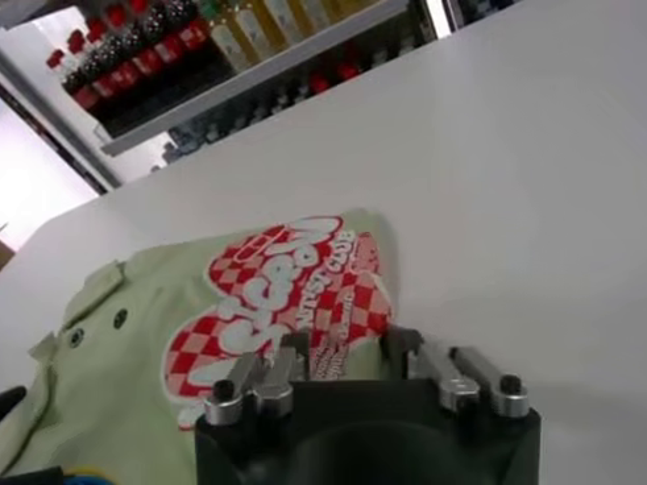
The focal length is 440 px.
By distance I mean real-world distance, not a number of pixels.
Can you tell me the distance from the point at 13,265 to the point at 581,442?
0.729 meters

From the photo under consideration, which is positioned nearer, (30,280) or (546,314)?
(546,314)

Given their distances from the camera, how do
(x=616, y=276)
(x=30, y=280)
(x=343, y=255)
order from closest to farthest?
(x=616, y=276) → (x=343, y=255) → (x=30, y=280)

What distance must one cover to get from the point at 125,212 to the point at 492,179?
0.456m

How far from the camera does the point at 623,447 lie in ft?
0.495

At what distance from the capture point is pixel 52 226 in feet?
2.241

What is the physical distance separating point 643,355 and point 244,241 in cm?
24.6

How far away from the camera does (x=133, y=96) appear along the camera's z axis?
44.80 inches

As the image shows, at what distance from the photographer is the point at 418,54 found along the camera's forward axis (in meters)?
0.457

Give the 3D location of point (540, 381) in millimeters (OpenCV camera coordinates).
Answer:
(93, 60, 182)

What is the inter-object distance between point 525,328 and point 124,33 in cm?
113.7

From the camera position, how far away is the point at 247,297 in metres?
0.272

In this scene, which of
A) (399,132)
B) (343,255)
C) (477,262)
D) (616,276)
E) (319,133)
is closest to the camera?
(616,276)

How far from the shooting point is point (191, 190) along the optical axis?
0.508 metres

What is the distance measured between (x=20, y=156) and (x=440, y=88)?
231.6 centimetres

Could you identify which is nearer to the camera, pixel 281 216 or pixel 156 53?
pixel 281 216

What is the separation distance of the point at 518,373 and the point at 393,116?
10.73 inches

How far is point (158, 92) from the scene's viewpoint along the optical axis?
1127 millimetres

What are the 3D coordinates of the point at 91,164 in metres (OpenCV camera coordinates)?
(-1.074, -0.362, 2.068)

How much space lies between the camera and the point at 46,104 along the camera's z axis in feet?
6.178

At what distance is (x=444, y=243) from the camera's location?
0.866 ft

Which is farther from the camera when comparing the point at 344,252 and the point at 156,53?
the point at 156,53

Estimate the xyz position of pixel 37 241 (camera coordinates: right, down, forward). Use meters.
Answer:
(-0.425, -0.001, 0.665)
